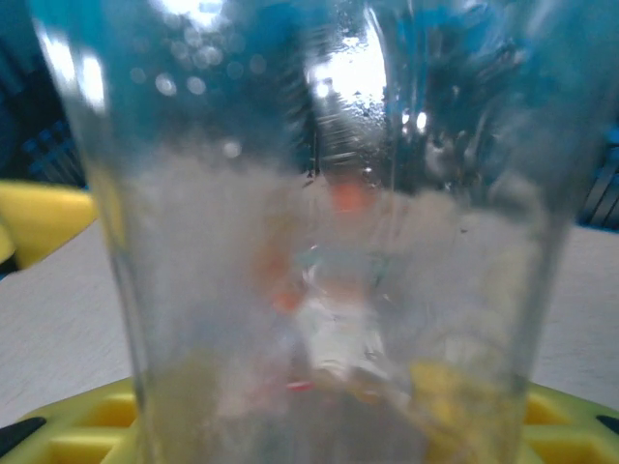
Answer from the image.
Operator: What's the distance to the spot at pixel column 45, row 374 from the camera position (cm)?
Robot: 52.7 centimetres.
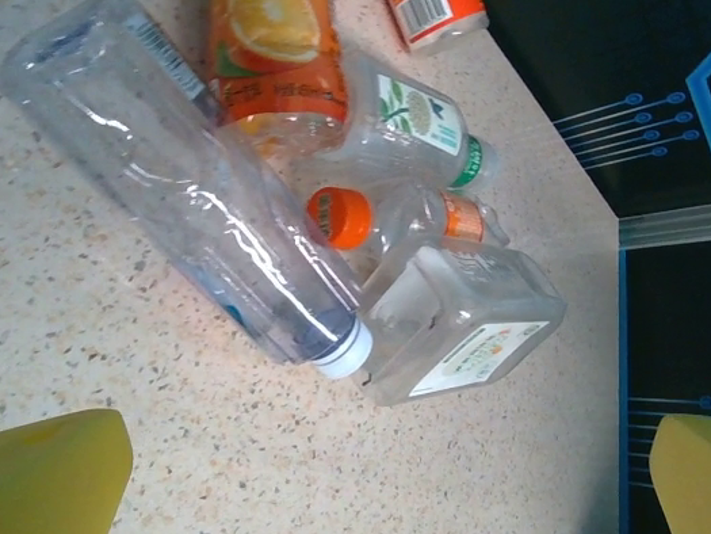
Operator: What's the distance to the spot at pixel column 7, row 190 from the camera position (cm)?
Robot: 18.9 centimetres.
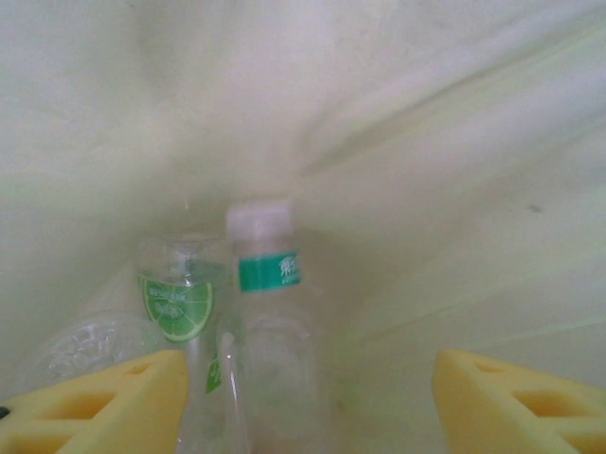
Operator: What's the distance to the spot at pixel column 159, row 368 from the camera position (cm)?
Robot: 8.1 centimetres.
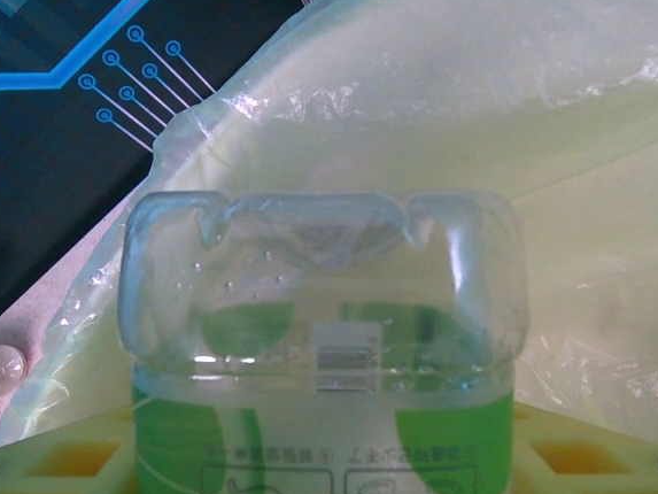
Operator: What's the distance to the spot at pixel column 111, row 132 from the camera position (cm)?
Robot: 52.4 centimetres.
